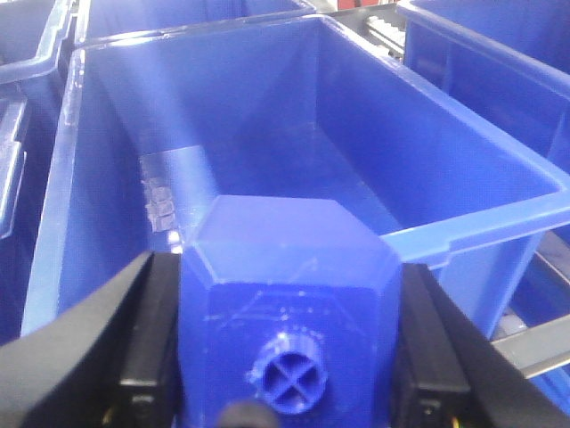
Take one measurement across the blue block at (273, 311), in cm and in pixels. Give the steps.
Actual size: about 4.1 cm
Edge pixels: (180, 311), (397, 313)
Size in pixels = sqrt((397 - 180)^2 + (313 - 311)^2) = 217 px
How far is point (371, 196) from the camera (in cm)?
55.8
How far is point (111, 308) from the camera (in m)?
0.084
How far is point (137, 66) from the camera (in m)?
0.597
